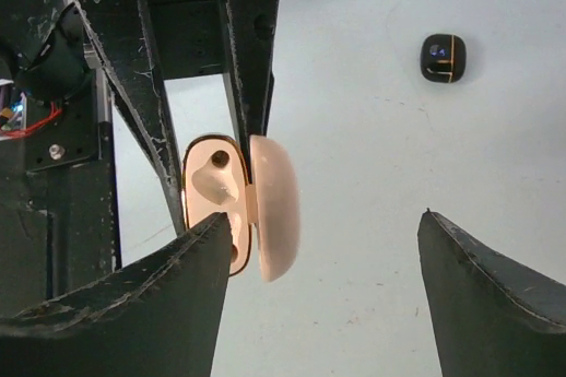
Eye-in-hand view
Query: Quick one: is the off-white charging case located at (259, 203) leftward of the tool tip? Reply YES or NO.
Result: YES
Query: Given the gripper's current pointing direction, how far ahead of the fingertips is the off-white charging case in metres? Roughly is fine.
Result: 0.01 meters
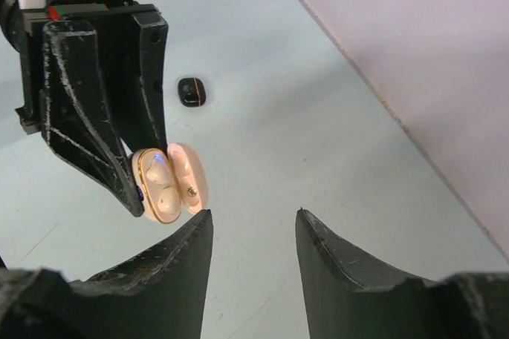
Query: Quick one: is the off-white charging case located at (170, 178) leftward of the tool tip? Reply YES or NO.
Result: YES
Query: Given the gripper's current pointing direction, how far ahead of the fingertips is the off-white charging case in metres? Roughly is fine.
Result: 0.05 meters
